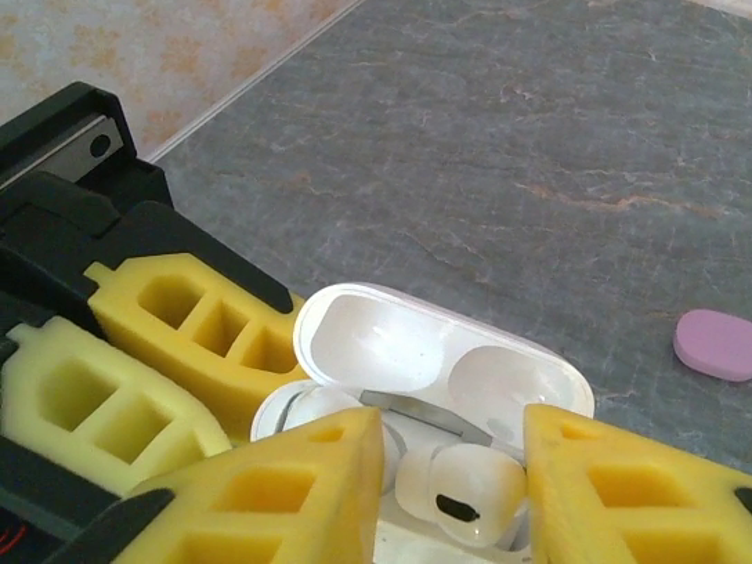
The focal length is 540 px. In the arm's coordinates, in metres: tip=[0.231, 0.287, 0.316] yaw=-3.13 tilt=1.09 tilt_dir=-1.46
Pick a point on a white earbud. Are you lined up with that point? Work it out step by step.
White earbud: pixel (463, 499)
Going straight down, the gripper lands at: (456, 440)
Offset right in the image ≈ 0.002 m
Offset up in the image ≈ -0.010 m
Image right, in the arm's axes = (cos(yaw), sin(yaw)) = (cos(-3.13), sin(-3.13)) = (-1.000, -0.012)
Image up, in the arm's axes = (-sin(yaw), cos(yaw)) = (0.012, -1.000)
Move = offset right × image right + offset up × image up = 0.002 × (-1.000, -0.012) + (-0.010) × (0.012, -1.000) = (-0.002, 0.010) m
New position = tip + move = (0.231, 0.287) + (-0.002, 0.010) = (0.229, 0.297) m
Distance to move = √((-0.002)² + 0.010²) = 0.010 m
Lined up (within 0.02 m)? 0.010 < 0.02, so yes
